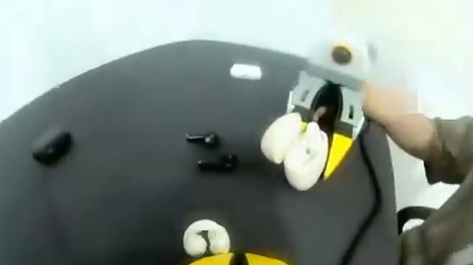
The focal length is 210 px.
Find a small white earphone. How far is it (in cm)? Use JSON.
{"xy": [195, 244], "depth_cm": 11.8}
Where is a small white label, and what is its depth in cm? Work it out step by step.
Position in the image: (240, 71)
Opposite edges: (230, 70), (261, 73)
Apparent span = √((261 - 230)² + (73 - 70)²) = 31 px
Physical span ≈ 5.7 cm
Depth = focal length · physical span / apparent span = 210 · 5.7 / 31 = 38.6 cm
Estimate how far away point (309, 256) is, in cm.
12.5
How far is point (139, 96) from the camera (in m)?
0.29
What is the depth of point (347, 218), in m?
0.15
